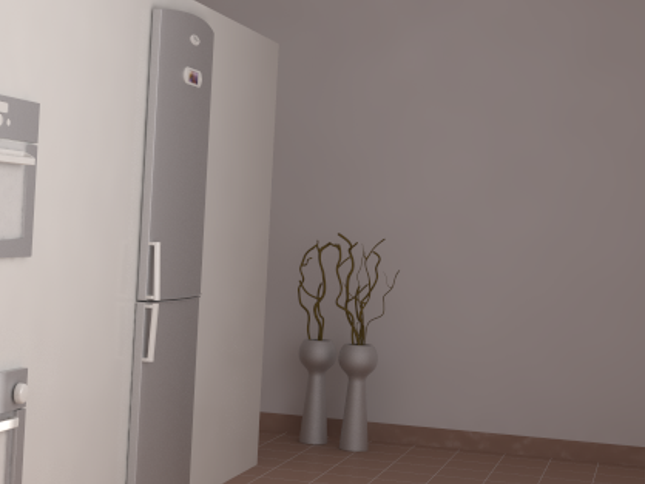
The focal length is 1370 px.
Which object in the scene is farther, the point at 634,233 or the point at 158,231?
the point at 634,233

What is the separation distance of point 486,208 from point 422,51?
0.92 m

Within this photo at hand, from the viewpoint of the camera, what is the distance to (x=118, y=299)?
471 centimetres

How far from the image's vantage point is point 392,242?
7404mm

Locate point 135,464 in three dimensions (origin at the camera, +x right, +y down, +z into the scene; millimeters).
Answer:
(-666, 790, 4864)

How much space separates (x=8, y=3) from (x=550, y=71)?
3994mm

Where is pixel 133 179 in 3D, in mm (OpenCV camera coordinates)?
(-664, -220, 4781)

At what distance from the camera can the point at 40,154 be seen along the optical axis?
4.05 meters

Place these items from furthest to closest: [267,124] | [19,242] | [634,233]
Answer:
[634,233]
[267,124]
[19,242]

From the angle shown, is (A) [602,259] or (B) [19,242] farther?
(A) [602,259]

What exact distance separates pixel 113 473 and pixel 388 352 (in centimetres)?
287

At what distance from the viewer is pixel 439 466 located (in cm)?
675

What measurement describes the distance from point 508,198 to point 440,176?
38 cm

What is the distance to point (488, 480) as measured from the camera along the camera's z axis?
645 centimetres

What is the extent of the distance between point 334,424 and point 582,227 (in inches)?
67.0

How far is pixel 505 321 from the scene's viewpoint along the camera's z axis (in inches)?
286

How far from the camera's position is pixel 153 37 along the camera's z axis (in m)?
4.85

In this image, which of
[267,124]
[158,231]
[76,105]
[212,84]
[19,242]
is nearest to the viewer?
[19,242]

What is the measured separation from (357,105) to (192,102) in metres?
2.43

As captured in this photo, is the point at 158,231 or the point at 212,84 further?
the point at 212,84

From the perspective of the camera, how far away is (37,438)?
4.15 metres

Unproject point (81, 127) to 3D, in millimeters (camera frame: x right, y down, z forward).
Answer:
(-769, -366, 4323)

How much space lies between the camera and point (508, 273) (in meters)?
7.26
